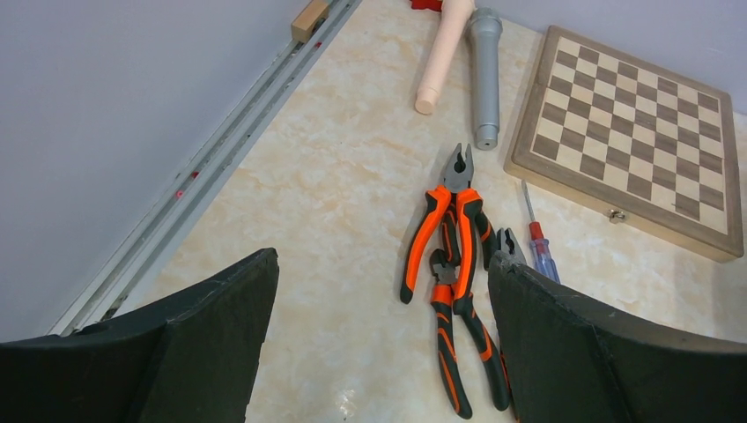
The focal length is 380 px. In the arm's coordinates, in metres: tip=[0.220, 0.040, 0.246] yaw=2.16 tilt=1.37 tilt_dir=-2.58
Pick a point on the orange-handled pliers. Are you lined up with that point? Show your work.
Orange-handled pliers: at (454, 191)
Where the gripper would land if lowered vertically: (343, 352)
Error right in the image ≈ 0.110 m
Error up in the image ≈ 0.162 m
Image right, in the arm's axes = (cos(yaw), sin(yaw)) = (cos(2.16), sin(2.16)) = (-0.556, 0.831)
Image up, in the arm's axes = (-sin(yaw), cos(yaw)) = (-0.831, -0.556)
Move = error right × image right + error up × image up = 0.110 × (-0.556, 0.831) + 0.162 × (-0.831, -0.556) = (-0.196, 0.001) m
Goal = tip + move = (0.220, 0.040) + (-0.196, 0.001) = (0.024, 0.041) m
Distance to move = √((-0.196)² + 0.001²) = 0.196 m
Lined up (within 0.02 m)? 0.196 ≥ 0.02, so no
